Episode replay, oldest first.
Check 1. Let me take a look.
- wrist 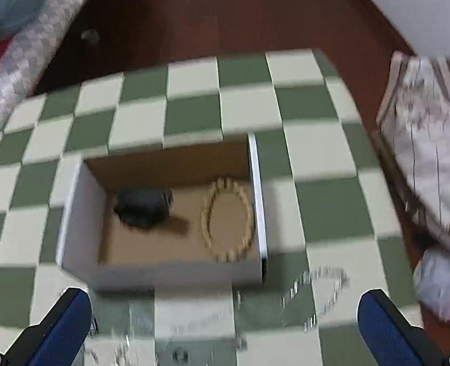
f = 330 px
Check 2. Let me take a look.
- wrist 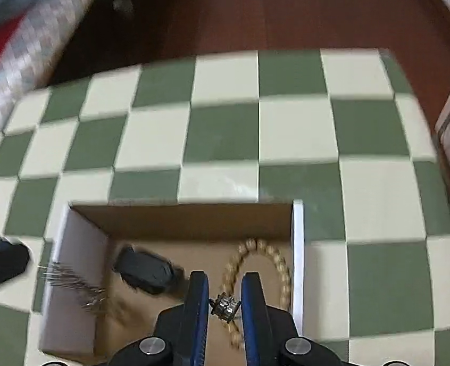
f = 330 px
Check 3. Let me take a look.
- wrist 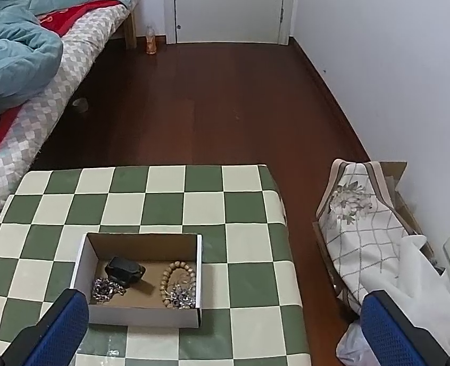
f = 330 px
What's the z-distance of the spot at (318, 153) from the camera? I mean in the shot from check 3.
1.469 meters

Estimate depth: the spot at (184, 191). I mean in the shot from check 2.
0.310 meters

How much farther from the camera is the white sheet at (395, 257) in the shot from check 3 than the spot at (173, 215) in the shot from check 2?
0.540 meters

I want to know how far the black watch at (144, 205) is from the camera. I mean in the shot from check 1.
0.300 meters

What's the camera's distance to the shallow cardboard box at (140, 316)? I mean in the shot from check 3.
0.409 meters

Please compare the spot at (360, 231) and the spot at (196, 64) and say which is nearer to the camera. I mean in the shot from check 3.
The spot at (360, 231)

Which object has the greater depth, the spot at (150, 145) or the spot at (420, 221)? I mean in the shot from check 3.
The spot at (150, 145)

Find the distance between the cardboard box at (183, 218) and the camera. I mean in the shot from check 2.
0.243 meters

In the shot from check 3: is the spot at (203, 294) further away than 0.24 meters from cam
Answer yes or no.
Yes

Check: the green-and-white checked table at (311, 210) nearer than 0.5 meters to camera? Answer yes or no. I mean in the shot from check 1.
Yes

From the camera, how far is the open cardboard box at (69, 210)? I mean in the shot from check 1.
0.285 meters

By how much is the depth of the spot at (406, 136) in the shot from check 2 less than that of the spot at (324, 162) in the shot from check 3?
1.128 meters

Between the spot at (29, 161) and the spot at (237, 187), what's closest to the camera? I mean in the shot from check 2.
The spot at (237, 187)

